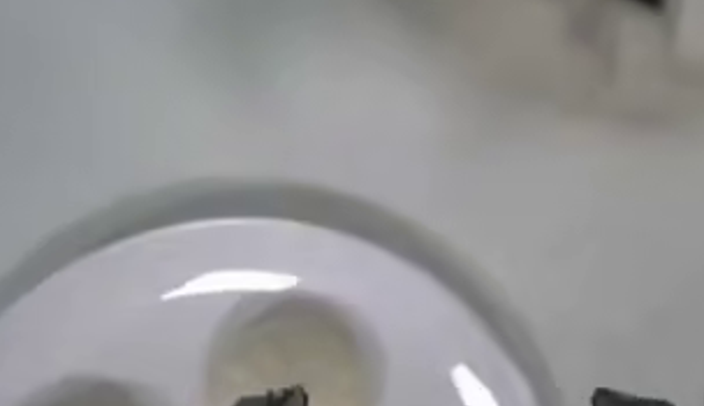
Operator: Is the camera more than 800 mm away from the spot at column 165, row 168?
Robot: No.
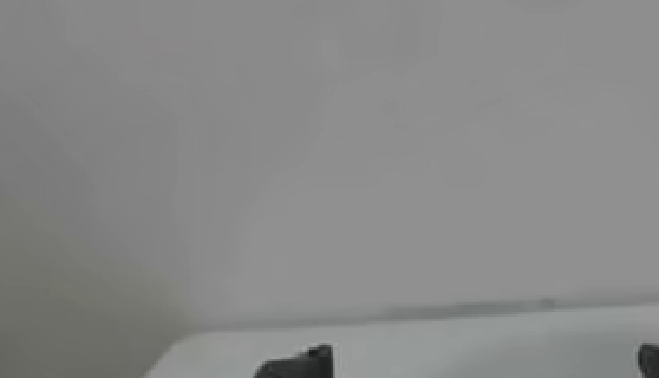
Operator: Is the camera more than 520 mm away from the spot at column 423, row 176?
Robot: Yes.
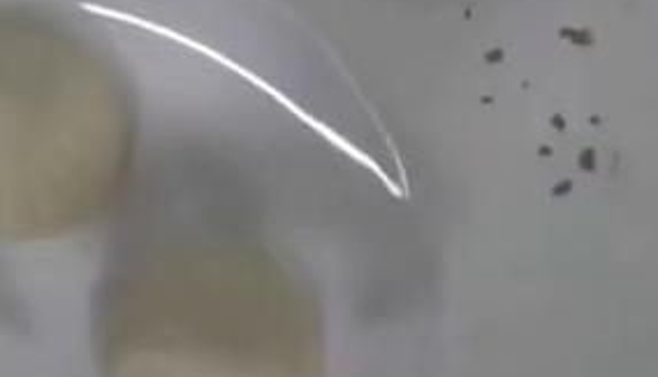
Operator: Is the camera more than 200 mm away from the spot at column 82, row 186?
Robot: Yes.
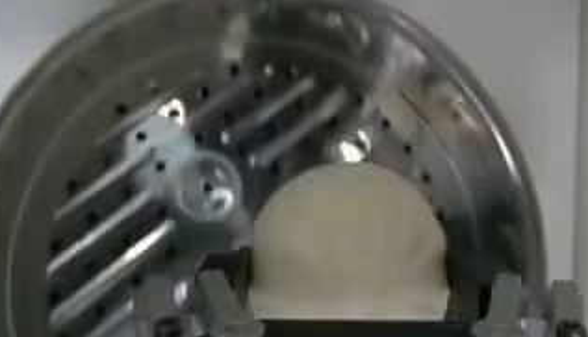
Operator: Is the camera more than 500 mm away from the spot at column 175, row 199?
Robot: No.
